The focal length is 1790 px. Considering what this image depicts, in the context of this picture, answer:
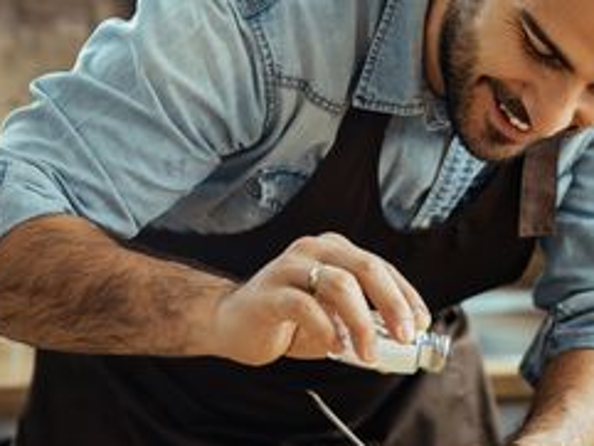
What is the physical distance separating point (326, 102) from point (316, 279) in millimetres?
365

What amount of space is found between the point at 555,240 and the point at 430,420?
0.22 m

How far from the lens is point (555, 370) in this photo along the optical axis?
5.35 feet

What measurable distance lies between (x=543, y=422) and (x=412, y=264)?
0.73ft

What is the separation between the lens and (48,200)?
1.41m

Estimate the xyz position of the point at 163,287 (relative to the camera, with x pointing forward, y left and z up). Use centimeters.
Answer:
(137, 10, -5)

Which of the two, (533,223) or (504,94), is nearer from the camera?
(504,94)

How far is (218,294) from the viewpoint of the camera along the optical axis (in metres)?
1.34

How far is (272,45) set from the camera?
1.54m

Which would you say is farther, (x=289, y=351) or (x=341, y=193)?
(x=341, y=193)

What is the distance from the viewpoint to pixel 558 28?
137 centimetres

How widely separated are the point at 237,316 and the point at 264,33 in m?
0.33

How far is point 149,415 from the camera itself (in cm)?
169

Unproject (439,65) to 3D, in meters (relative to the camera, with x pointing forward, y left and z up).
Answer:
(1.55, -0.12, 0.14)

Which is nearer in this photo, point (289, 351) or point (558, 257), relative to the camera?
point (289, 351)

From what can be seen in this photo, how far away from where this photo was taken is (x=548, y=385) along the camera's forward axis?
1611 mm

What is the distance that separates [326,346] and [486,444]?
641mm

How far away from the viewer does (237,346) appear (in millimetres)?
1305

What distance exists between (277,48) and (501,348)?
1166 millimetres

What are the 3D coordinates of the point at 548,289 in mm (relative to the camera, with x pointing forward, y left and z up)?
(1726, -244, -65)

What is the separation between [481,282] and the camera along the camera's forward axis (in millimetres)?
1710
